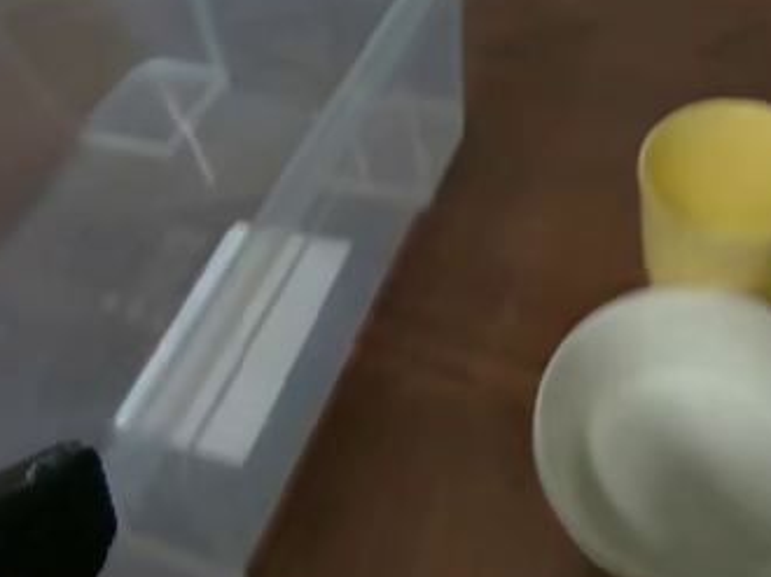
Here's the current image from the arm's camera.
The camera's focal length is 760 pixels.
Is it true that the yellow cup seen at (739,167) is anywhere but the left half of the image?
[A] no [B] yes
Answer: B
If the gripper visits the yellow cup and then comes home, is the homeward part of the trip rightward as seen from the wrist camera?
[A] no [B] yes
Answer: A
